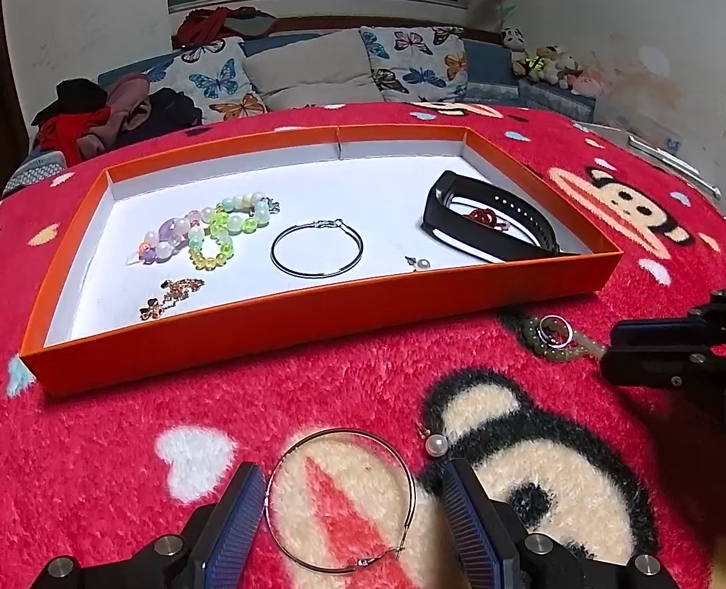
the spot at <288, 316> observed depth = 14.4 centimeters.
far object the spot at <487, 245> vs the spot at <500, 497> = The spot at <487, 245>.
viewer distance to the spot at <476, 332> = 17.1 centimeters.
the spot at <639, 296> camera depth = 21.3 centimeters.
